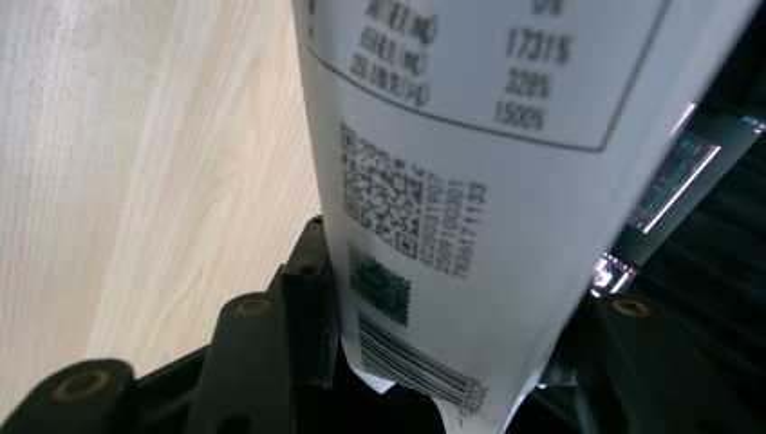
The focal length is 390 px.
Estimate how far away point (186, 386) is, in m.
0.069
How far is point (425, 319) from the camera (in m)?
0.074
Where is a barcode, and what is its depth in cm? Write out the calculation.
Position in the image: (394, 362)
Edges: (361, 340), (480, 409)
Span in pixels = √((480 − 361)² + (409 − 340)²) = 138 px
Real span ≈ 3.0 cm
Distance from the camera = focal length × real span / span in pixels = 390 × 3.0 / 138 = 8.5 cm
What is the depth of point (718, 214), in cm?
133.8
